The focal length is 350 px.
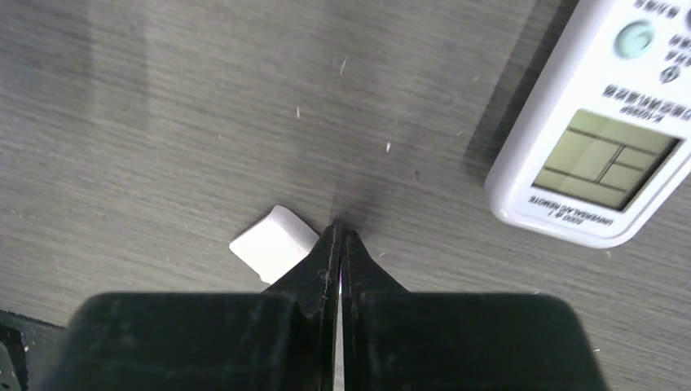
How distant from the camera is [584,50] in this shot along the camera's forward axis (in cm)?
8.8

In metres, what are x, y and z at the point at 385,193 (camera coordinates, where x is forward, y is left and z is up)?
(0.138, -0.015, 0.001)

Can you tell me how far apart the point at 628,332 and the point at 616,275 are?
0.037 meters

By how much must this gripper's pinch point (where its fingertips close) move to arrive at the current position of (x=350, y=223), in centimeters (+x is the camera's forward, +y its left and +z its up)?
(-0.2, -0.4, 0.6)

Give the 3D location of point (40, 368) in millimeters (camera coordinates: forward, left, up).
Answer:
(231, 203, -113)

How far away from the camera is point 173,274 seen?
175 millimetres

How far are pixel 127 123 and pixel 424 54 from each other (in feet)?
0.375

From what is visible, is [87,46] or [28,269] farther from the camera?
[28,269]

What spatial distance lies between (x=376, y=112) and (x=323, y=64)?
24 mm

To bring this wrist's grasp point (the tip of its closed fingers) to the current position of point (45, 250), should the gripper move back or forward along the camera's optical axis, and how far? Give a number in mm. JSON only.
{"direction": "forward", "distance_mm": 29}

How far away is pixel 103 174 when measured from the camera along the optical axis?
150 mm

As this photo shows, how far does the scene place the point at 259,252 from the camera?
6.08 inches

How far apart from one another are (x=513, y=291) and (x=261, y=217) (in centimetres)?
11.5

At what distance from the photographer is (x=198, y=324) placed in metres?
0.032

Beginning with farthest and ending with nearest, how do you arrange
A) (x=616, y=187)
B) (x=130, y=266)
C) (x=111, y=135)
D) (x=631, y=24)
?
(x=130, y=266)
(x=111, y=135)
(x=616, y=187)
(x=631, y=24)

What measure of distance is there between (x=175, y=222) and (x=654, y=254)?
0.657 feet

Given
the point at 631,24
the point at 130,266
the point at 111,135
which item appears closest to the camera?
the point at 631,24

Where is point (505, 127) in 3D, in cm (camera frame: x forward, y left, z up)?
(12.0, -5.4, 2.4)

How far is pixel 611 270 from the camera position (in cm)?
14.4

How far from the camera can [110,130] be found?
0.139 m

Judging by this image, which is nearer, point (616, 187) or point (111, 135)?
point (616, 187)

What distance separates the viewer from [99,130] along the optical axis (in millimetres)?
139

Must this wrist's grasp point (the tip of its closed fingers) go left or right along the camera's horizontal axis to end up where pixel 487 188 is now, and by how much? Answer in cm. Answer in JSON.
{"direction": "right", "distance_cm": 5.0}

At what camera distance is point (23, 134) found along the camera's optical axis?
0.474ft

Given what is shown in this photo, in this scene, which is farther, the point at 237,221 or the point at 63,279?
the point at 63,279

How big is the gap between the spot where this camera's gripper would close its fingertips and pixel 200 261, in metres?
0.072
